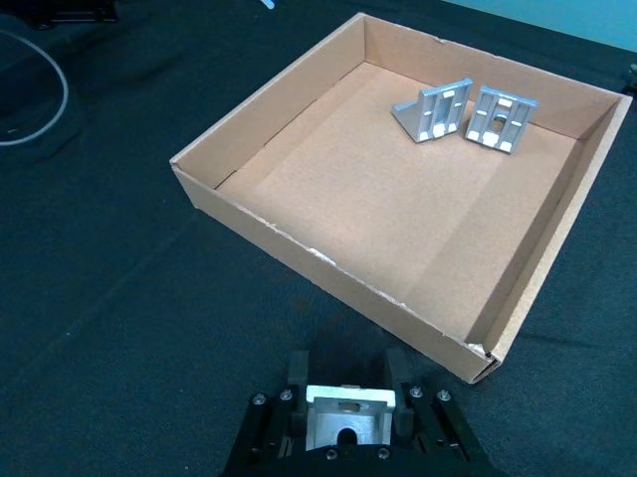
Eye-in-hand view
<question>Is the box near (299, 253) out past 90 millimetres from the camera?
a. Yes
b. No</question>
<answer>a</answer>
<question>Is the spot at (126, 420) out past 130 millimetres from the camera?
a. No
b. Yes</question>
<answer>b</answer>
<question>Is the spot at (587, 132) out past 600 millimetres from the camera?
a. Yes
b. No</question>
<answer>b</answer>
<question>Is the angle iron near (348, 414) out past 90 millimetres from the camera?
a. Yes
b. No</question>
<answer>a</answer>
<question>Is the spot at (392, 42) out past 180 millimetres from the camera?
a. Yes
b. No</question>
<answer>a</answer>
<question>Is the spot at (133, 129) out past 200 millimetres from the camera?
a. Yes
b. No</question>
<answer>a</answer>
